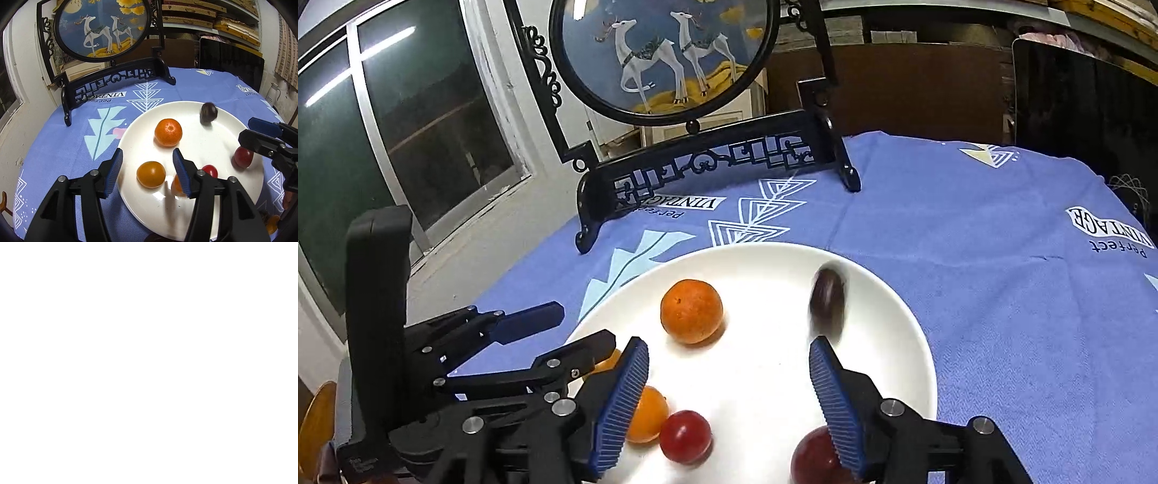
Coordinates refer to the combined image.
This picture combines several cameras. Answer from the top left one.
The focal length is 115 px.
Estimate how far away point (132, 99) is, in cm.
33.4
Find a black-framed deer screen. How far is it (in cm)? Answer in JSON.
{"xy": [104, 28], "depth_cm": 23.1}
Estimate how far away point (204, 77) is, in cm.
44.1
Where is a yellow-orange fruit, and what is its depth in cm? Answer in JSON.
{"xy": [151, 174], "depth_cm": 12.8}
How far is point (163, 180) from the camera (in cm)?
13.0
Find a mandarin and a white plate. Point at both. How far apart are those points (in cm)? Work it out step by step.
Mandarin: pixel (168, 132), depth ≈ 17.2 cm
White plate: pixel (180, 214), depth ≈ 11.1 cm
Gap in the image plane ≈ 10.7 cm
Depth gap = 17.2 - 11.1 = 6.1 cm
Total distance = sqrt(gap in the image plane^2 + depth gap^2) = sqrt(10.7^2 + 6.1^2) = 12.3 cm
